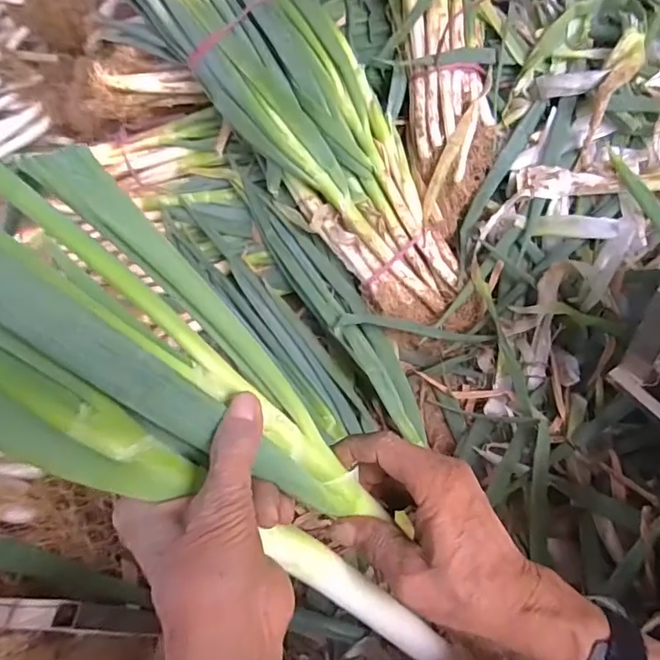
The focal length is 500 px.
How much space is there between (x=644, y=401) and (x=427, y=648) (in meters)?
0.49

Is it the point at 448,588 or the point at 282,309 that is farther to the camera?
the point at 282,309

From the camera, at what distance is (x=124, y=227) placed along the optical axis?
0.27 m

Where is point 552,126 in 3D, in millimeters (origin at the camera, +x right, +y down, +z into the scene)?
(451, -410, 952)

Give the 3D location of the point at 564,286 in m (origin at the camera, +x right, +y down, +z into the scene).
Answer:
(0.433, -0.079, 0.861)

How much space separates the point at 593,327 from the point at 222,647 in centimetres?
78.0

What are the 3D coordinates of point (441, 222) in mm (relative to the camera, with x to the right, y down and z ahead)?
(218, -203, 935)

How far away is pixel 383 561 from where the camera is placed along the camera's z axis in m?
0.29

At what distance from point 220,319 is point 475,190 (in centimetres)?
81.3

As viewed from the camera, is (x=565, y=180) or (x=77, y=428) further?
(x=565, y=180)

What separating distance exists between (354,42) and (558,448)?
848mm

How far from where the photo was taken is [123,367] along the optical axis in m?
0.26

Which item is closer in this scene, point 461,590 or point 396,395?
point 461,590

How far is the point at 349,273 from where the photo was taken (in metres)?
1.00

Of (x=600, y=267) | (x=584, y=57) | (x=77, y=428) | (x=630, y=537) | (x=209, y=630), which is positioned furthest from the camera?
(x=584, y=57)

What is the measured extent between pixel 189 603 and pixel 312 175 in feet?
2.63

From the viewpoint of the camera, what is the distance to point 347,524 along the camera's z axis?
0.31 m

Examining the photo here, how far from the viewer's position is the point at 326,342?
101.2 centimetres

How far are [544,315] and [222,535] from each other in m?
0.75

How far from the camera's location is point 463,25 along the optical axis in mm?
935

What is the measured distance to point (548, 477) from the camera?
28.37 inches

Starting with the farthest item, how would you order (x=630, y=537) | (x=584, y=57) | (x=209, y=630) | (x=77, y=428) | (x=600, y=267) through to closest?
(x=584, y=57) > (x=600, y=267) > (x=630, y=537) > (x=77, y=428) > (x=209, y=630)

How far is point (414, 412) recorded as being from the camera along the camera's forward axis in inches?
33.61
